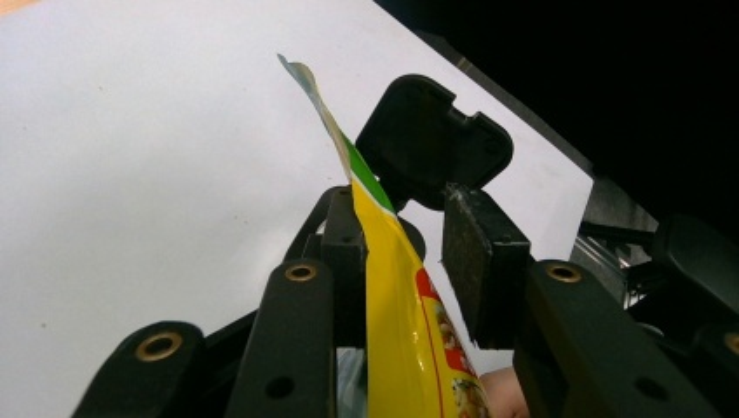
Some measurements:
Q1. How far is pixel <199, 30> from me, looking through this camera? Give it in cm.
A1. 34.1 cm.

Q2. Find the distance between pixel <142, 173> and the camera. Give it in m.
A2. 0.273 m.

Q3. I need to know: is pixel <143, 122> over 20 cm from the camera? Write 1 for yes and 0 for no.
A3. 1

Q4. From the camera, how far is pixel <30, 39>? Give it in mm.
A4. 283 mm.

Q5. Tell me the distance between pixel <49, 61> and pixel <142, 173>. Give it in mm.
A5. 113 mm.

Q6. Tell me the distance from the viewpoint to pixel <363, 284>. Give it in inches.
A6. 3.3 in.

